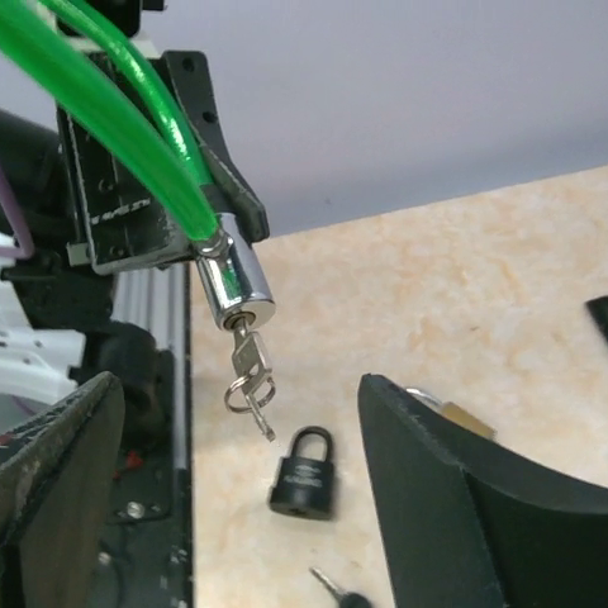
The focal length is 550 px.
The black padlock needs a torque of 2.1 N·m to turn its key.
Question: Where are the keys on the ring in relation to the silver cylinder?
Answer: They hang from the lower end of the silver cylinder, with one key inserted in it.

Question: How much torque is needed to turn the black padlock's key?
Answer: It needs a torque of 2.1 N·m.

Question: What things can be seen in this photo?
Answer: There is a green cable lock with keys in it, a black padlock, a partly hidden brass-coloured padlock, another key, and black gripper parts on a tan surface.

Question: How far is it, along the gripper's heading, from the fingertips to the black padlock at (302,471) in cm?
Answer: 12.8 cm.

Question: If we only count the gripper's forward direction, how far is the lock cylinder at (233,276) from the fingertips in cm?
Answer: 4.7 cm.

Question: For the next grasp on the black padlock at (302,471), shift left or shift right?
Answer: Right.

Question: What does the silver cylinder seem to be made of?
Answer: It seems to be made of shiny metal.

